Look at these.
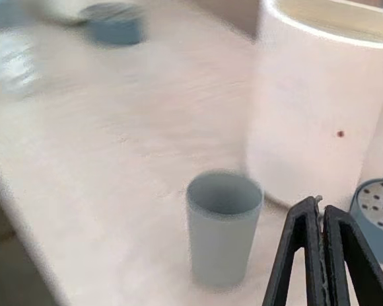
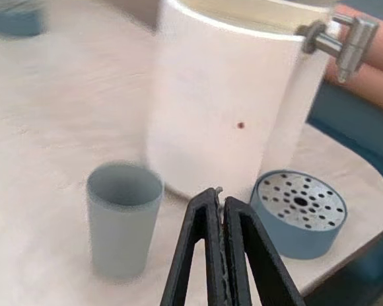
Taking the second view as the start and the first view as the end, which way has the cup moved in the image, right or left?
right
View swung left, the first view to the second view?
no
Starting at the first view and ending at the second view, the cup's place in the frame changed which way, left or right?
left
